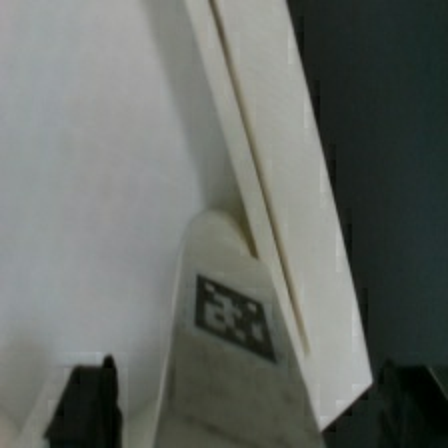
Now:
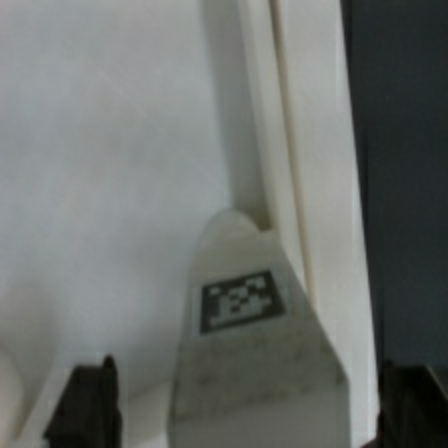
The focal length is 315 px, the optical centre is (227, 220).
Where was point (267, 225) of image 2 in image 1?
[243, 212]
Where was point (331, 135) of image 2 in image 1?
[289, 108]
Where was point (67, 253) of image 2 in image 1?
[51, 309]
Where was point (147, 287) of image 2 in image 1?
[132, 314]
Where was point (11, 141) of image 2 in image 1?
out of view
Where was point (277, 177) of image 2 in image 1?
[240, 169]
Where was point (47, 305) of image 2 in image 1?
[39, 365]
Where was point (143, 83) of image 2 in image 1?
[101, 118]
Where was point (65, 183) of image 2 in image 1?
[39, 243]
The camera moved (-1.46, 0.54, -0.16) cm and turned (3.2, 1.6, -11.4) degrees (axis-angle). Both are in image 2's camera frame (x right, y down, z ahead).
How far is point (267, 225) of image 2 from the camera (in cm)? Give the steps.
Match in image 1: (243, 212)
Lens distortion: small
Corrected for the turn = (243, 212) rotated by (-3.2, -1.6, 11.4) degrees = (234, 232)
Disparity in x = 234 - 267 = -33 px
Pixels from centre = 234 - 227 = 7 px
Depth = (focal length × move right - pixels from centre × move ahead) / disparity = (315 × (-1.46) - 7 × (-0.16)) / (-33) = (-459.9 - (-1.12)) / (-33) = -458.78 / (-33) = 13.9 cm
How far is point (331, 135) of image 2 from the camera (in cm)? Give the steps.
Match in image 1: (289, 108)
Lens distortion: small, but non-square pixels can throw off triangulation
Depth by eye ≈ 10.8 cm
